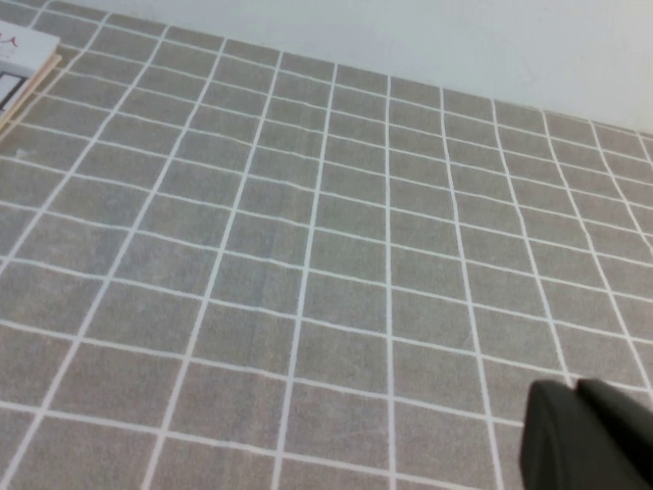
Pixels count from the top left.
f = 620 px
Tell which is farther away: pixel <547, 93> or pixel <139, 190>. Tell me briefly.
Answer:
Pixel <547, 93>, I'd say.
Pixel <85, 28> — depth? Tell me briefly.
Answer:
Maybe 492 mm.
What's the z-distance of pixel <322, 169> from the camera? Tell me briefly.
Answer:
426 mm, roughly.
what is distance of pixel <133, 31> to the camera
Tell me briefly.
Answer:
Depth: 507 mm.
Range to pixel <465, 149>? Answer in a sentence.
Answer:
It's roughly 492 mm from the lens.
